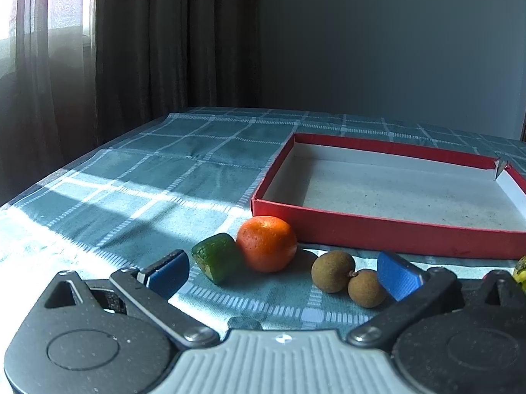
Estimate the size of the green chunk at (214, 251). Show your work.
Actual span ≈ 3.1 cm
Edges: (206, 238), (231, 275)
Apparent span = sqrt((231 - 206)^2 + (275 - 238)^2) = 45 px
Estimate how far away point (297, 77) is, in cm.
128.4
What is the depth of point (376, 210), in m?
0.275
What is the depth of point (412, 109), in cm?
111.5
